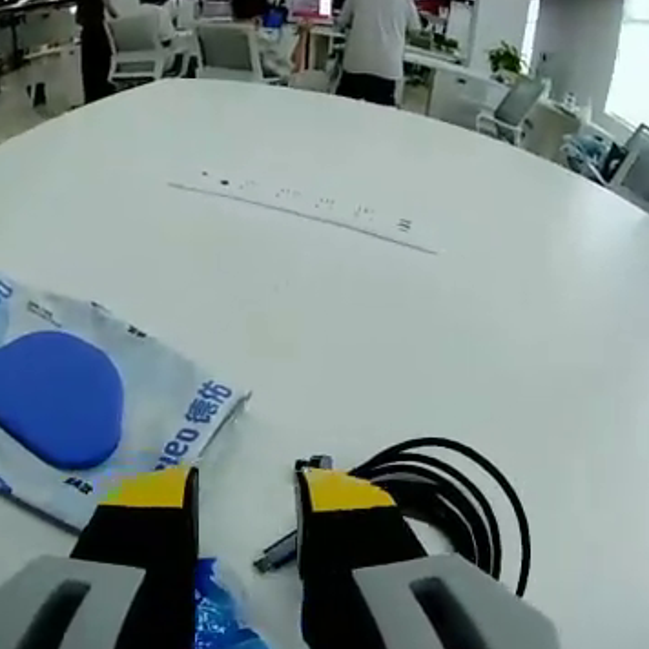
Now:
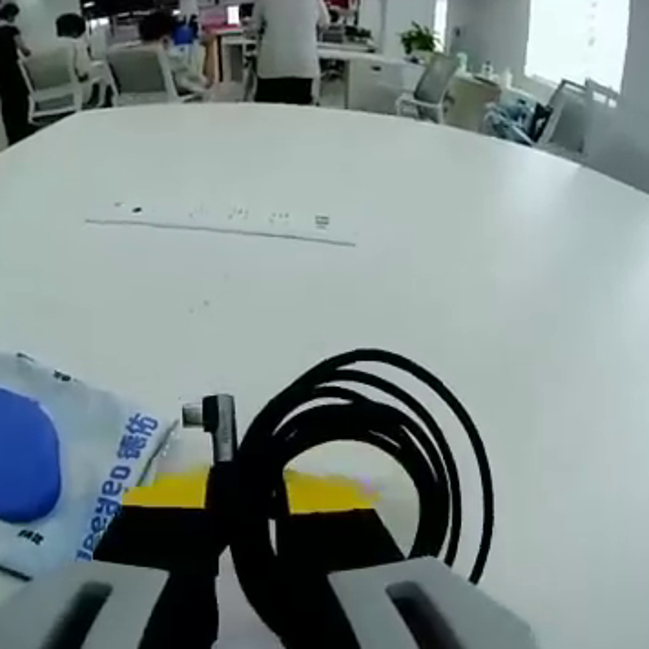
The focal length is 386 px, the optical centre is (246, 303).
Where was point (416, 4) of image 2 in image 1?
[506, 23]
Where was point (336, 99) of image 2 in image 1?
[418, 105]
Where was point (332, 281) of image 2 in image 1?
[408, 284]
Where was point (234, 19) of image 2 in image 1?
[325, 10]
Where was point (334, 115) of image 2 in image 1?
[416, 121]
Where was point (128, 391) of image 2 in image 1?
[202, 356]
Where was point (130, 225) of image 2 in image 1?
[214, 196]
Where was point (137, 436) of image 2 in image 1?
[209, 402]
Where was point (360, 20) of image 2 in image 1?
[448, 30]
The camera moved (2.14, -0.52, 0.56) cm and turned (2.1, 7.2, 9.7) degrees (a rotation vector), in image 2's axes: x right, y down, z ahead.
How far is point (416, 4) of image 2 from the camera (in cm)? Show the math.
In image 1: (506, 23)
Lens distortion: too large to triangulate
Depth by eye ≈ 361.1 cm
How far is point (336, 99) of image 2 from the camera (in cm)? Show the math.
In image 1: (418, 105)
Lens distortion: too large to triangulate
Depth by eye ≈ 289.2 cm
